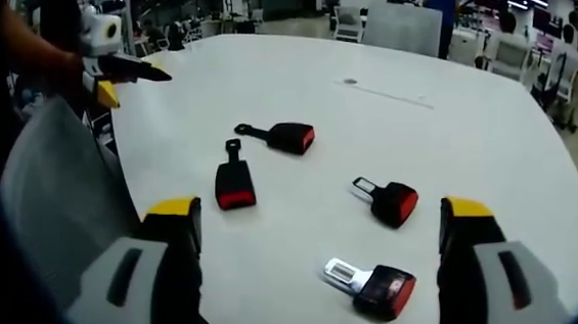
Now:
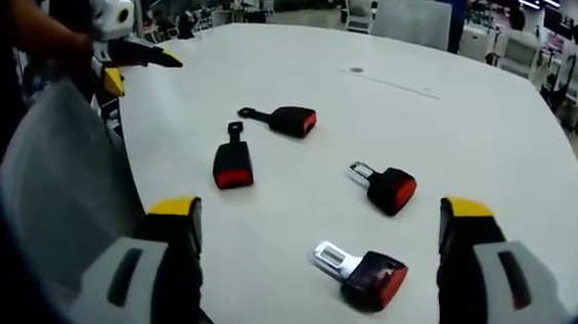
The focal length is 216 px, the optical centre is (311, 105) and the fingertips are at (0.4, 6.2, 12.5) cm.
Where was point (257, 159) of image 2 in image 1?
[257, 178]
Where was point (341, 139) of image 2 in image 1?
[338, 152]
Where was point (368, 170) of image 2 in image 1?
[370, 185]
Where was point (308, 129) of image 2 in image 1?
[307, 145]
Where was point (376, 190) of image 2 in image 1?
[380, 205]
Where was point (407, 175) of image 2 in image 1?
[409, 188]
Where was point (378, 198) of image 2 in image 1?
[381, 213]
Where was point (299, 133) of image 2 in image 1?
[298, 150]
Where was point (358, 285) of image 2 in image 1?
[370, 298]
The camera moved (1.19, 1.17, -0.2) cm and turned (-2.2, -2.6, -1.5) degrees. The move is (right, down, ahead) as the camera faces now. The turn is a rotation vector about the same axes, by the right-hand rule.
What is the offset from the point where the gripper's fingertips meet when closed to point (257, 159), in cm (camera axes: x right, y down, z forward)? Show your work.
Same point in image 1: (257, 178)
Lens distortion: small
Corrected for the turn = (257, 178) rotated by (2.2, 2.6, 1.5) degrees = (266, 167)
Disparity in x = 266 − 257 = 9 px, too small to triangulate
Estimated depth ≈ 29.5 cm
Right of the camera ≈ -7.7 cm
Down from the camera ≈ 7.8 cm
Offset = (right, down, depth) − fingertips = (-7.7, 7.8, 29.5) − (0.4, 6.2, 12.5) = (-8.1, 1.6, 17.0) cm
Between the fingers? no
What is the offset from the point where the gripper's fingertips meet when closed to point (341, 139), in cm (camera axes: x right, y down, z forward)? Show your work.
Same point in image 1: (338, 152)
Lens distortion: small
Corrected for the turn = (338, 152) rotated by (2.2, 2.6, 1.5) degrees = (347, 144)
Disparity in x = 347 − 341 = 6 px, too small to triangulate
Estimated depth ≈ 33.8 cm
Right of the camera = (x − centre x) × depth / focal length = (341 − 311) × 33.8 / 216 = 4.7 cm
Down from the camera = (y − centre y) × depth / focal length = (139 − 105) × 33.8 / 216 = 5.3 cm
Offset = (right, down, depth) − fingertips = (4.7, 5.3, 33.8) − (0.4, 6.2, 12.5) = (4.3, -0.9, 21.3) cm
Between the fingers? no
